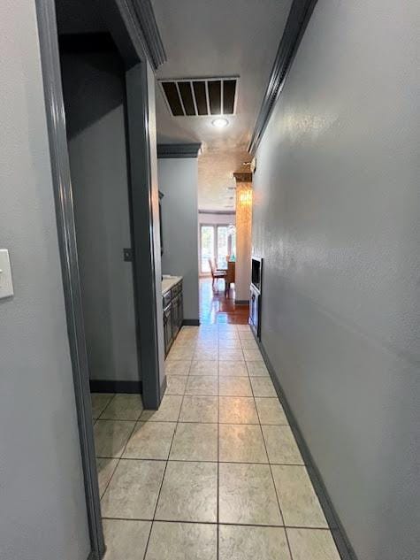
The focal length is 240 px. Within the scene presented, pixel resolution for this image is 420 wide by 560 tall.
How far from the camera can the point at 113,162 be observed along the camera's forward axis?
1884mm

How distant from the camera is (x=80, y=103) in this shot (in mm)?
1844

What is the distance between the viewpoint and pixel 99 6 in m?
1.25

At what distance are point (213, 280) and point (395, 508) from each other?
8.13 metres

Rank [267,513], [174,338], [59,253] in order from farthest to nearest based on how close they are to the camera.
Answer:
[174,338] → [267,513] → [59,253]

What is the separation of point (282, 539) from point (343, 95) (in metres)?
1.97

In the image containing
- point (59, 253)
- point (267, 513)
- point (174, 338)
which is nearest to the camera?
point (59, 253)

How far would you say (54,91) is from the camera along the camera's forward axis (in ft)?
2.50

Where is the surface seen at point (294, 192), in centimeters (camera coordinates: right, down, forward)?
(59, -62, 172)

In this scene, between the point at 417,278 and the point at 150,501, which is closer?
the point at 417,278

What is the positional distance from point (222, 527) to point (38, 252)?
1439 millimetres

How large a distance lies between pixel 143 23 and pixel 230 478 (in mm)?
2763

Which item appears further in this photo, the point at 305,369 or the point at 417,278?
the point at 305,369

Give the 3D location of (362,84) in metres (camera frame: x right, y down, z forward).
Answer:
(0.56, -0.72, 0.91)

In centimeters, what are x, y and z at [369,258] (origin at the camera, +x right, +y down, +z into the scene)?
(57, -8, 87)

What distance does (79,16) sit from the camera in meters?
1.51

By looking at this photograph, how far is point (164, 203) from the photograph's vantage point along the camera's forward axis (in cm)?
381

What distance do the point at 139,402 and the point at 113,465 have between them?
598 mm

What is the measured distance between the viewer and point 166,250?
155 inches

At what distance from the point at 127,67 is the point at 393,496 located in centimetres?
253

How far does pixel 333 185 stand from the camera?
113 cm

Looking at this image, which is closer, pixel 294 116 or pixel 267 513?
pixel 267 513

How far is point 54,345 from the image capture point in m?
0.79
